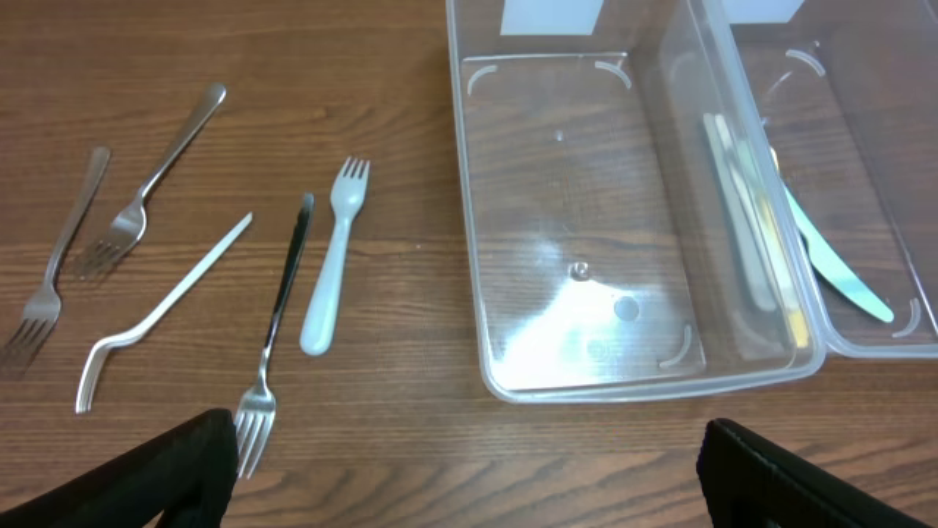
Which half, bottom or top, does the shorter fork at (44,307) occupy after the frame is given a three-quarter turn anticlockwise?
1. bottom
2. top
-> 2
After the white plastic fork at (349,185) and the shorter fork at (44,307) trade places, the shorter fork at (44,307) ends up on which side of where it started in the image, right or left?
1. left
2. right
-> 2
